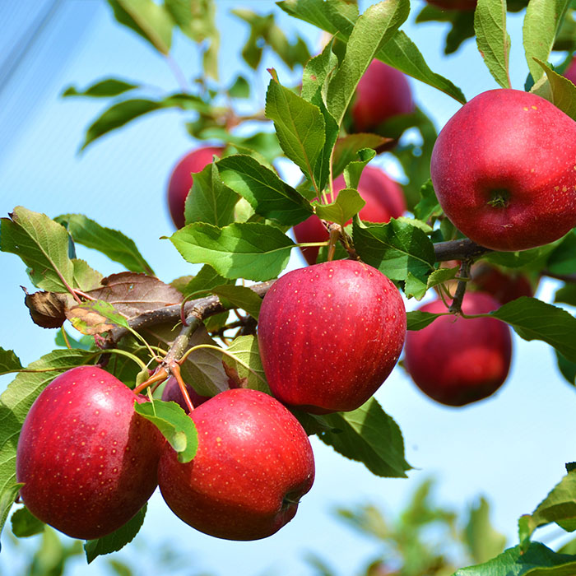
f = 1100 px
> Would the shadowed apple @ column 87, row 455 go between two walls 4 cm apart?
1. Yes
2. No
2
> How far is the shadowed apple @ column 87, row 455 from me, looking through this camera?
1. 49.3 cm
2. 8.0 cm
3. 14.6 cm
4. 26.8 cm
1
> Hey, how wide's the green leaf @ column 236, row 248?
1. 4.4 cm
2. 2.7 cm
2
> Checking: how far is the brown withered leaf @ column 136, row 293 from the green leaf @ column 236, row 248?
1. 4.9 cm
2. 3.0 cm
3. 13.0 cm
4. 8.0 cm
4
